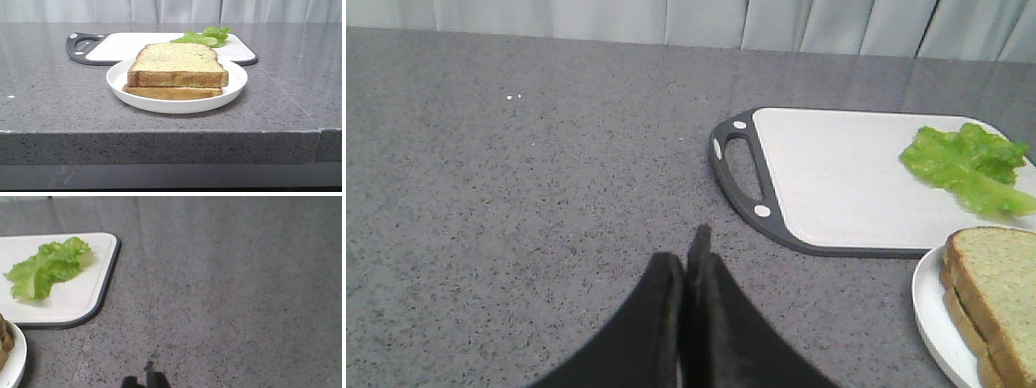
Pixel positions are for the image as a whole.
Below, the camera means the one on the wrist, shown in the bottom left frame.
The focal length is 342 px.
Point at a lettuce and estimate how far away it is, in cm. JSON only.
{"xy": [48, 269], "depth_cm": 50.7}
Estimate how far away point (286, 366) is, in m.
0.35
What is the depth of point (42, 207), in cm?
74.6
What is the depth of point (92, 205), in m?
0.72
